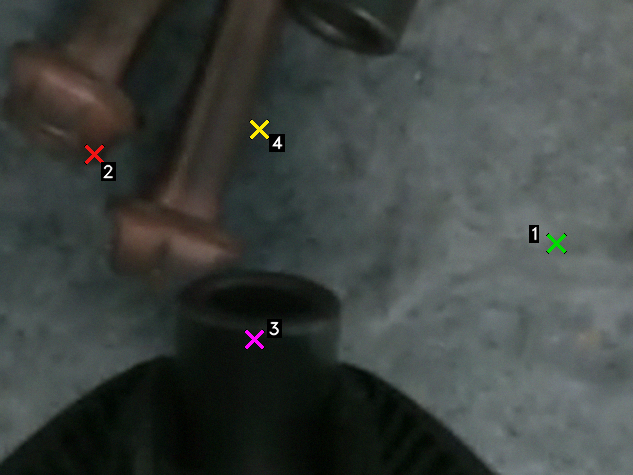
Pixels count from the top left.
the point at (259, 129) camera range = 15.7 centimeters
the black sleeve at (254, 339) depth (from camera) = 11.4 centimeters
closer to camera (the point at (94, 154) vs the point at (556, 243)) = the point at (94, 154)
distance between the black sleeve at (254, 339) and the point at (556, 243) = 7.1 centimeters
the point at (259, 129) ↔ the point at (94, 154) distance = 2.8 centimeters
